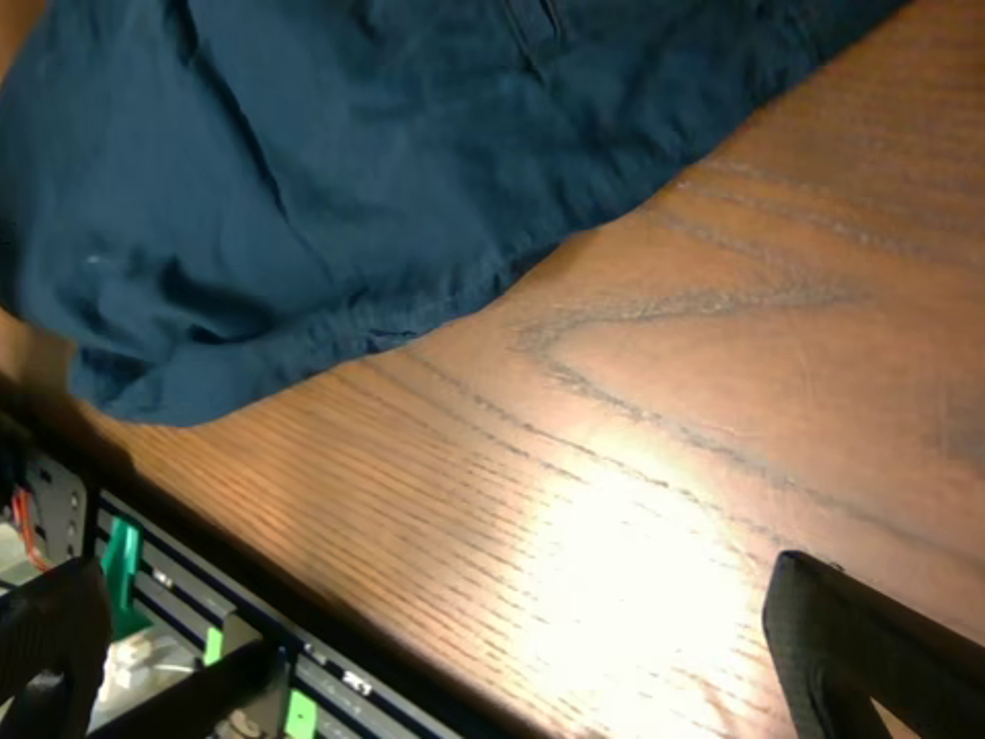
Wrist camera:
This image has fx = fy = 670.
Input: The gripper tips — how far from the navy garment at (282, 173)? Round it.
Output: 9 in from the fingertips.
